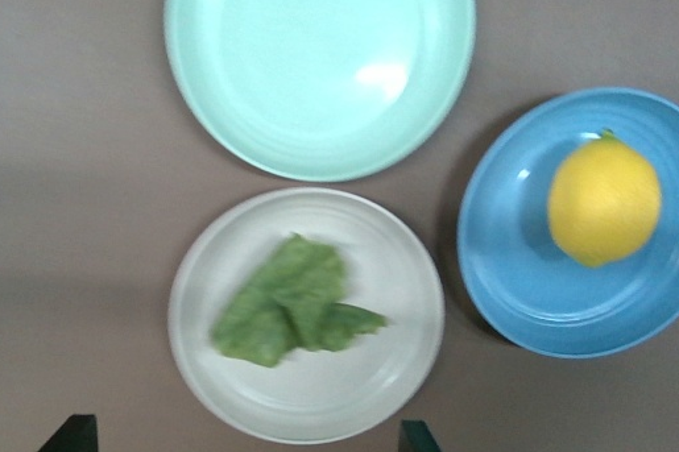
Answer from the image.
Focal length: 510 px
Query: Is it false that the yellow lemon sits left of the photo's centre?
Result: Yes.
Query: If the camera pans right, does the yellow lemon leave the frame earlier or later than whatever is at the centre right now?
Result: Later.
